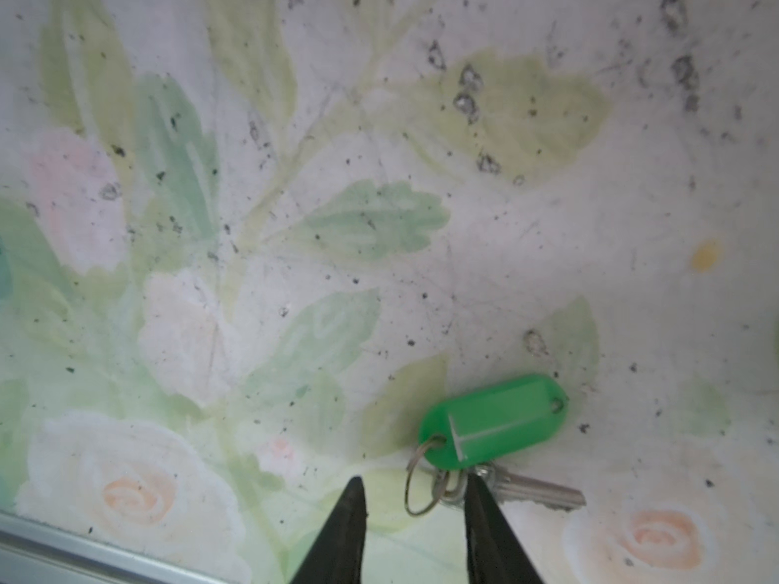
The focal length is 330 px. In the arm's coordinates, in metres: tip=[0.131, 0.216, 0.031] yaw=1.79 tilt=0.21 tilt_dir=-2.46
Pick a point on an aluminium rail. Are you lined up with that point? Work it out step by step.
Aluminium rail: pixel (27, 535)
Spot straight below the gripper: (416, 446)
Gap right in the image ≈ -0.164 m
Gap up in the image ≈ -0.052 m
Image right, in the arm's axes = (cos(yaw), sin(yaw)) = (cos(1.79), sin(1.79)) = (-0.217, 0.976)
Image up, in the arm's axes = (-sin(yaw), cos(yaw)) = (-0.976, -0.217)
Move = gap right · image right + gap up · image up = -0.164 · (-0.217, 0.976) + (-0.052) · (-0.976, -0.217) = (0.086, -0.149) m
Goal = tip + move = (0.131, 0.216) + (0.086, -0.149) = (0.217, 0.067) m
Distance to move = √(0.086² + (-0.149)²) = 0.172 m
Lined up (within 0.02 m)? 0.172 ≥ 0.02, so no
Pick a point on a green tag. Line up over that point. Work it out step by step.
Green tag: pixel (494, 417)
Spot straight below the gripper: (416, 446)
Gap right in the image ≈ 0.024 m
Gap up in the image ≈ 0.015 m
Image right, in the arm's axes = (cos(yaw), sin(yaw)) = (cos(1.79), sin(1.79)) = (-0.217, 0.976)
Image up, in the arm's axes = (-sin(yaw), cos(yaw)) = (-0.976, -0.217)
Move = gap right · image right + gap up · image up = 0.024 · (-0.217, 0.976) + 0.015 · (-0.976, -0.217) = (-0.020, 0.020) m
Goal = tip + move = (0.131, 0.216) + (-0.020, 0.020) = (0.111, 0.236) m
Distance to move = √((-0.020)² + 0.020²) = 0.028 m
Lined up before moving (within 0.02 m)? 0.028 ≥ 0.02, so no
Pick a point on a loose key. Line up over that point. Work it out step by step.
Loose key: pixel (541, 491)
Spot straight below the gripper: (416, 446)
Gap right in the image ≈ 0.044 m
Gap up in the image ≈ -0.016 m
Image right, in the arm's axes = (cos(yaw), sin(yaw)) = (cos(1.79), sin(1.79)) = (-0.217, 0.976)
Image up, in the arm's axes = (-sin(yaw), cos(yaw)) = (-0.976, -0.217)
Move = gap right · image right + gap up · image up = 0.044 · (-0.217, 0.976) + (-0.016) · (-0.976, -0.217) = (0.006, 0.046) m
Goal = tip + move = (0.131, 0.216) + (0.006, 0.046) = (0.137, 0.262) m
Distance to move = √(0.006² + 0.046²) = 0.046 m
Lined up before moving (within 0.02 m)? 0.046 ≥ 0.02, so no
